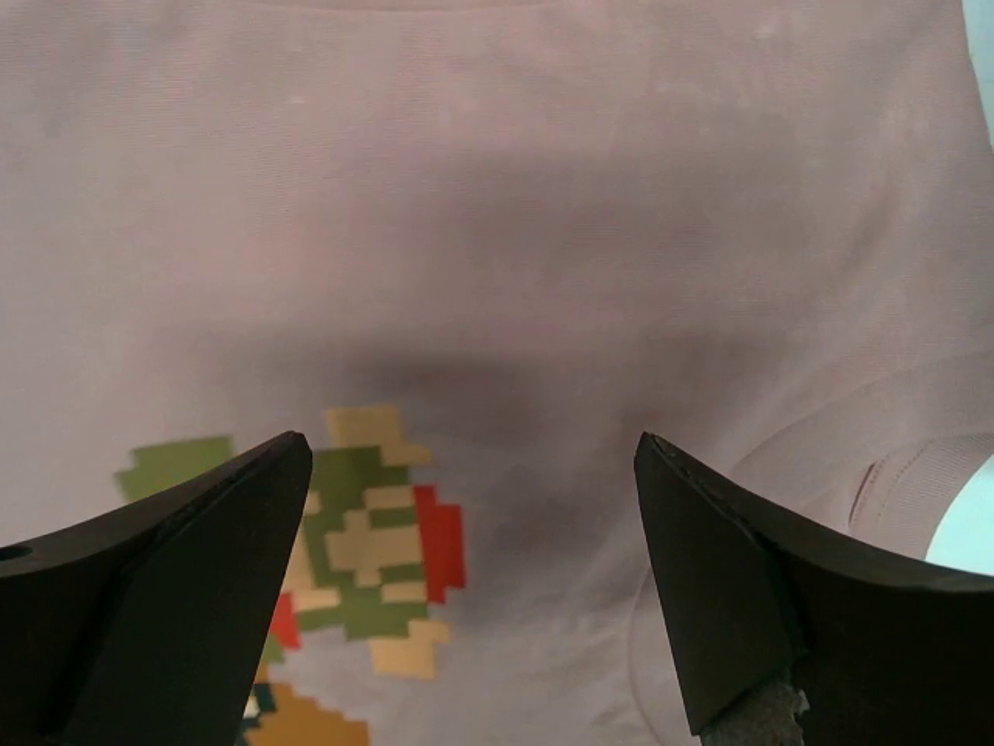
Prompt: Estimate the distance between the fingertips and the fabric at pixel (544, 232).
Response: 5.9 cm

